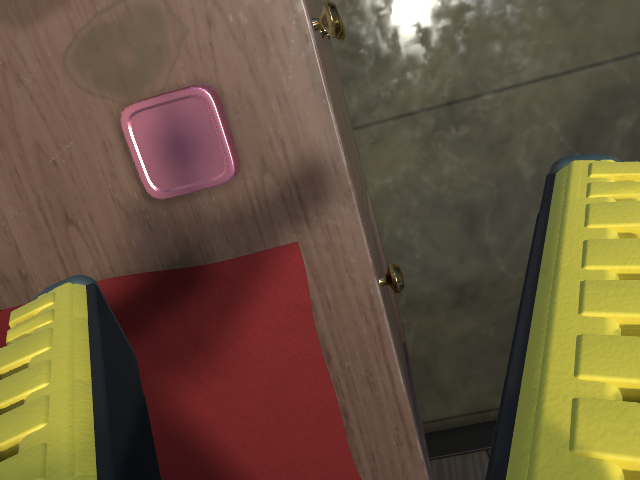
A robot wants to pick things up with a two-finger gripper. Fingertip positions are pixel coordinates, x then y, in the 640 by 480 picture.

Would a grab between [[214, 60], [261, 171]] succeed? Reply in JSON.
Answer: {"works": false, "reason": "slips"}

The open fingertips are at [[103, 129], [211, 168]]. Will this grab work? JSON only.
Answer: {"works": false, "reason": "finger_hits_object"}

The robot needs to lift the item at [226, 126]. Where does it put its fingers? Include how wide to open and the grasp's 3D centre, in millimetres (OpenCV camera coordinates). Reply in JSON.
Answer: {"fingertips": [[172, 82], [205, 195]], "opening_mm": 90, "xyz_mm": [-102, -78, 447]}

